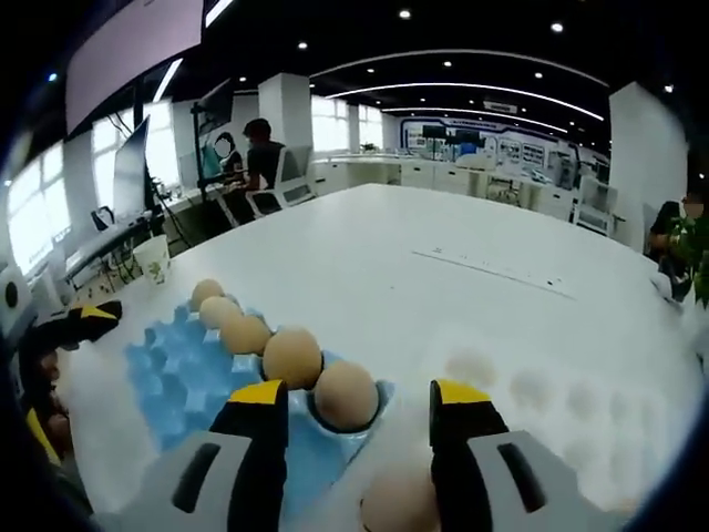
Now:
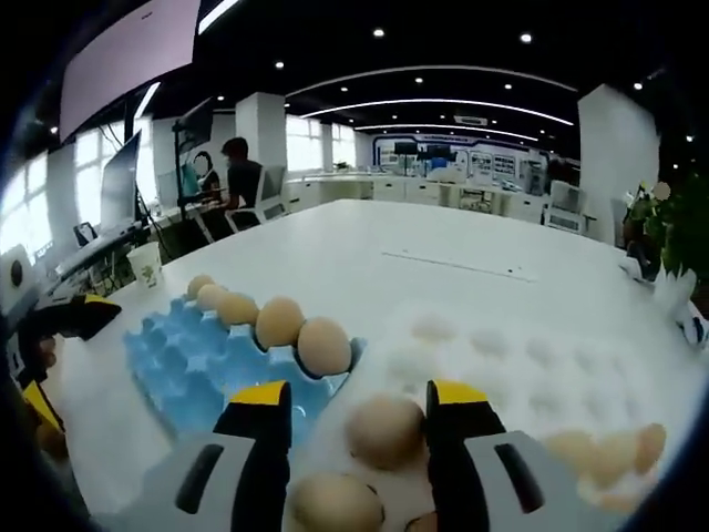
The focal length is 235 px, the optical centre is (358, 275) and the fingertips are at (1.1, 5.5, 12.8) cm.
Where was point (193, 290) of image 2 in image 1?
[196, 301]
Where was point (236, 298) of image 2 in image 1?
[242, 321]
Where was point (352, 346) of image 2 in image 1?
[378, 389]
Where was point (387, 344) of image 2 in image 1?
[416, 389]
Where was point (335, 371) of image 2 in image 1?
[355, 424]
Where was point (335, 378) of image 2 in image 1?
[354, 437]
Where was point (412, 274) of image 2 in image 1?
[445, 282]
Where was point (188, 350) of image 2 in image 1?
[189, 379]
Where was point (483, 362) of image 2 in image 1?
[523, 413]
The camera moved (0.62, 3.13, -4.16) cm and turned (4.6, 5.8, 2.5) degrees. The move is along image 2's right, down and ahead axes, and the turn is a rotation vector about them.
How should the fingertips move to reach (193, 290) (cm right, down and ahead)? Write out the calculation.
Same point in image 1: (196, 301)
Lens distortion: too large to triangulate
Depth by eye ≈ 22.7 cm
Right of the camera ≈ -19.5 cm
Down from the camera ≈ 1.9 cm
Offset = (right, down, depth) - fingertips = (-19.5, 1.9, 22.7) - (1.1, 5.5, 12.8) = (-20.6, -3.6, 9.9) cm
Between the fingers? no
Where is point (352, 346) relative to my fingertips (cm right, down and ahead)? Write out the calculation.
Same point in image 1: (378, 389)
Lens distortion: too large to triangulate
Depth by eye ≈ 17.3 cm
Right of the camera ≈ -0.4 cm
Down from the camera ≈ 5.4 cm
Offset = (right, down, depth) - fingertips = (-0.4, 5.4, 17.3) - (1.1, 5.5, 12.8) = (-1.5, -0.1, 4.5) cm
Between the fingers? no
